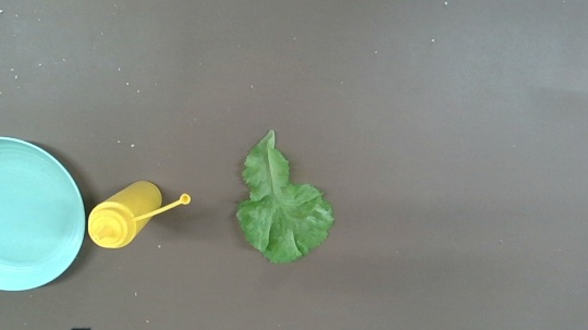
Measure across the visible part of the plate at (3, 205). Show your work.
True size: about 19.6 cm
Edge pixels: (4, 137), (4, 289)
Size in the image = 289 - 137 = 152 px
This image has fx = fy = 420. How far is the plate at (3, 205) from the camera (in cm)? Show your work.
Distance from the camera = focal length * true size / size in the image = 420 * 19.6 / 152 = 54.2 cm
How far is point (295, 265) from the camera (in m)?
0.568
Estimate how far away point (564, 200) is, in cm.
55.8
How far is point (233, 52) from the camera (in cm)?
51.9
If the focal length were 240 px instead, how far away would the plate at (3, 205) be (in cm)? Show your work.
Distance from the camera = focal length * true size / size in the image = 240 * 19.6 / 152 = 30.9 cm
